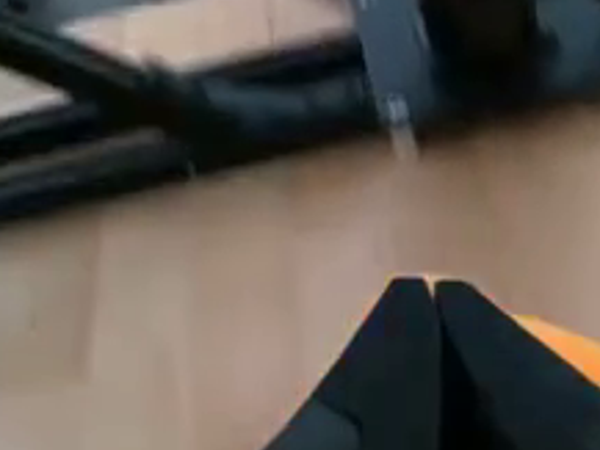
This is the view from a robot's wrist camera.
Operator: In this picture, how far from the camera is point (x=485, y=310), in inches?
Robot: 3.7 in
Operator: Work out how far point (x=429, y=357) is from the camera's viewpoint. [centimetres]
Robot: 8.2 cm
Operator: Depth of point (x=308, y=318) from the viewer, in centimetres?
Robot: 37.7 cm
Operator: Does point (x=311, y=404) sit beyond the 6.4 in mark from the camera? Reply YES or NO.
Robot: NO
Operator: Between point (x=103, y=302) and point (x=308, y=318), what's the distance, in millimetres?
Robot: 99 mm
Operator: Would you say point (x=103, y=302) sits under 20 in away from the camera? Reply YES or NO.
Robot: YES
